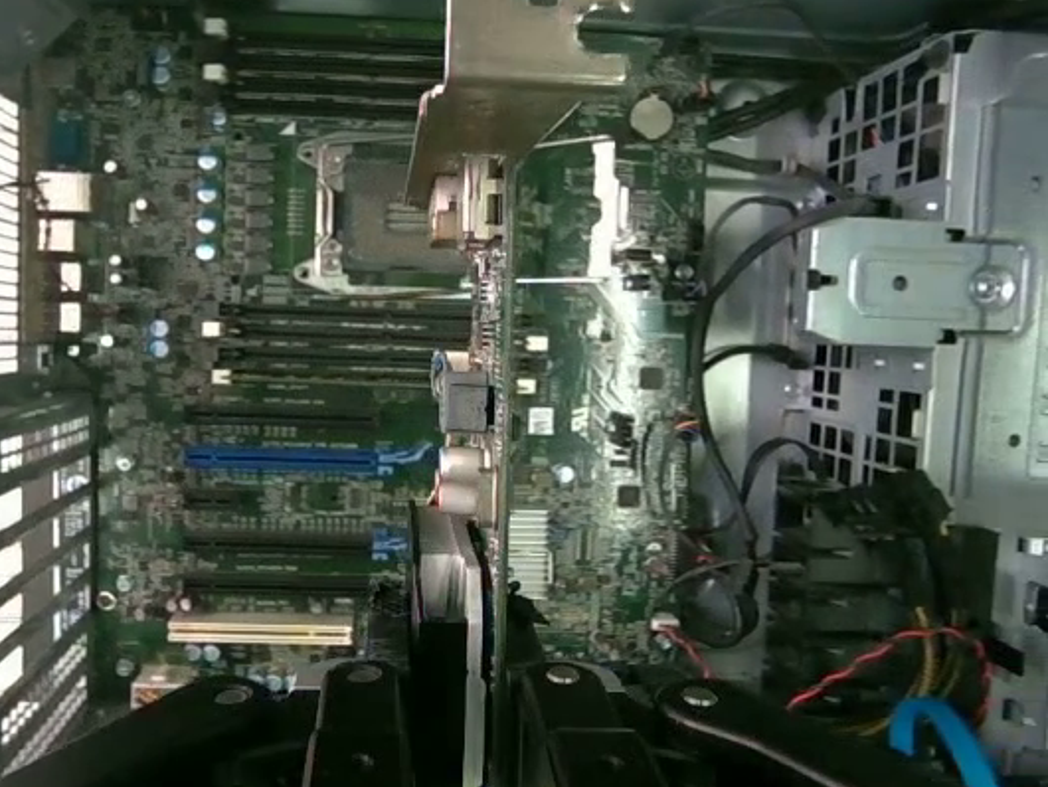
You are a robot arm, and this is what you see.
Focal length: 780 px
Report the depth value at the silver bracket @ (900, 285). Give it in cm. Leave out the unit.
30
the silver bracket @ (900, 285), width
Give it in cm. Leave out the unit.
5
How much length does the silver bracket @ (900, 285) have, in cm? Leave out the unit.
8
